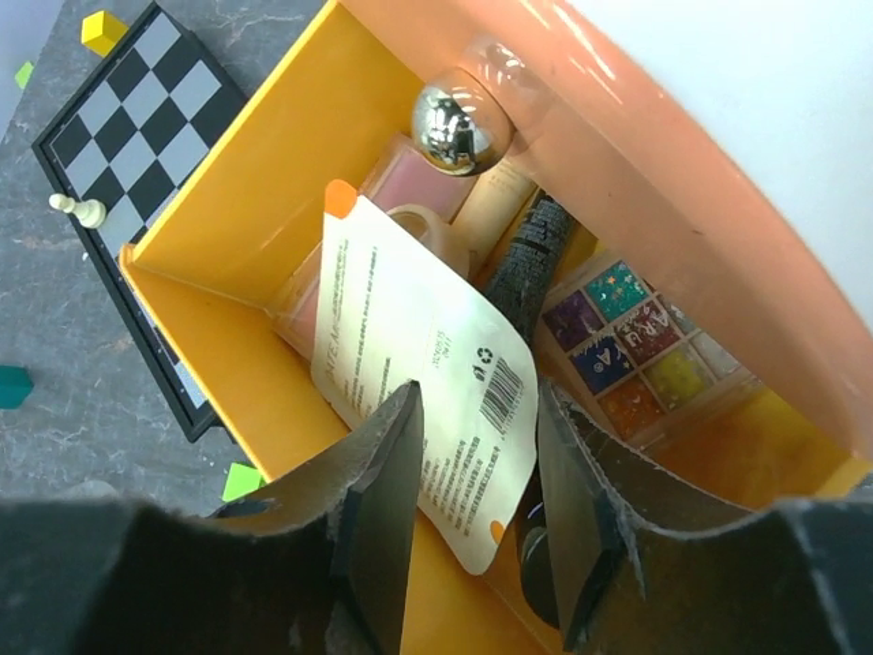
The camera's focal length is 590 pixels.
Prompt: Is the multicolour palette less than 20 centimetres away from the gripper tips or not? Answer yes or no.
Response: Yes.

